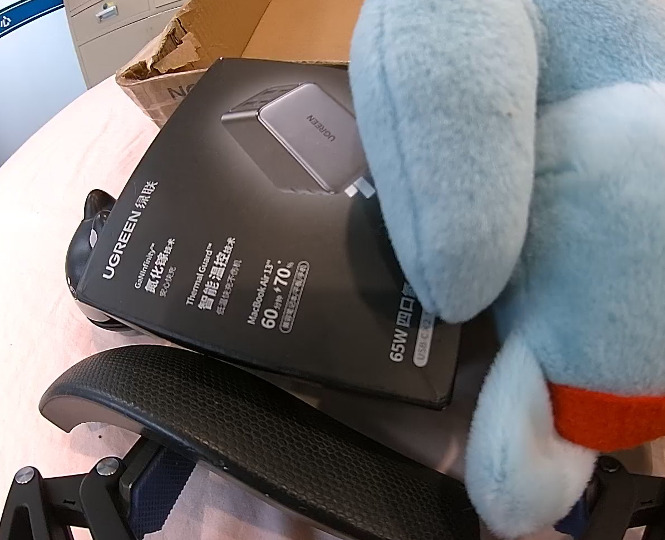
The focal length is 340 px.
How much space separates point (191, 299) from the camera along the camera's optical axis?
3.39 inches

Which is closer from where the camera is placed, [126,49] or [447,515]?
[447,515]

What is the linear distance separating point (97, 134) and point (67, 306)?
0.289 meters

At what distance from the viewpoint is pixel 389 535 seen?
6.3cm

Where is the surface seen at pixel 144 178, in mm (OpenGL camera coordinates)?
(-65, 32, -103)

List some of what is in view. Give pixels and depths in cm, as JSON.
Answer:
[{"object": "mouse", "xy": [85, 243], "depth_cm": 11.8}, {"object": "black charger box", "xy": [257, 232], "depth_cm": 9.5}]

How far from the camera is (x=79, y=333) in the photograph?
15.1 centimetres

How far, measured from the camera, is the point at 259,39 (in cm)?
27.8

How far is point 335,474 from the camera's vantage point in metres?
0.076

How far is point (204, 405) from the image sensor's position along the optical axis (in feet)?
0.263

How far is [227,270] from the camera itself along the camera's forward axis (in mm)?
90

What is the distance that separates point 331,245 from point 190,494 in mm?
108

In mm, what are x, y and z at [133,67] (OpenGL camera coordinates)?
(-124, 126, -159)

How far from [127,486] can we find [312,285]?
74 mm

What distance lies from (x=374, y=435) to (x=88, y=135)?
46.6 cm

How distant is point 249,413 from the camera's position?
0.084 metres

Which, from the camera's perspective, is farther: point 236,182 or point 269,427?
point 236,182

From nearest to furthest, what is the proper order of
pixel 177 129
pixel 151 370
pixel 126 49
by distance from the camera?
pixel 151 370 < pixel 177 129 < pixel 126 49
